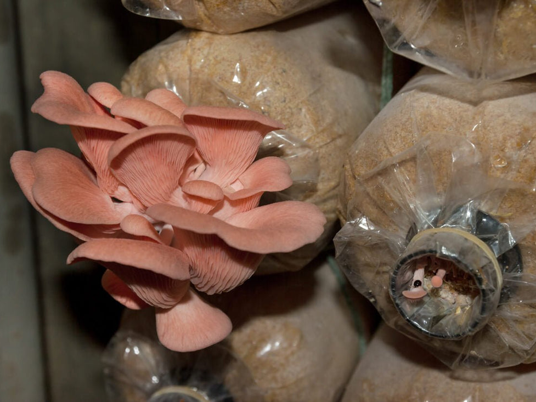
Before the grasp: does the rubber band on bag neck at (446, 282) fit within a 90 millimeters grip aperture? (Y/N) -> Y.
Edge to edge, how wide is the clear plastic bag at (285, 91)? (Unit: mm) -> 118 millimeters.
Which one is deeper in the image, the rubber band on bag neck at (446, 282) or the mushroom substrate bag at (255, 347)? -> The mushroom substrate bag.
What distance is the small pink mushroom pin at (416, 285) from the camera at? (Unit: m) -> 0.317 meters.
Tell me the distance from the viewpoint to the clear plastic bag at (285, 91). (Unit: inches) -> 14.1 inches.
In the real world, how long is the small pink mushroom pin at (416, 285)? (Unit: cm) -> 1.3 centimeters.
